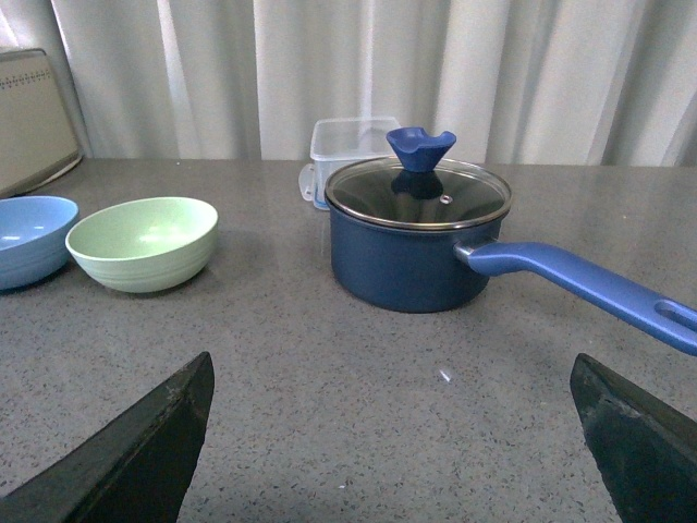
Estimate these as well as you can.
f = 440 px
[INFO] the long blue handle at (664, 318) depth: 22.9 cm
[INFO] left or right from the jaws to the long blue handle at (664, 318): right
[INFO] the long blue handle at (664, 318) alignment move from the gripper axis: 16.0 cm to the right, 6.9 cm down
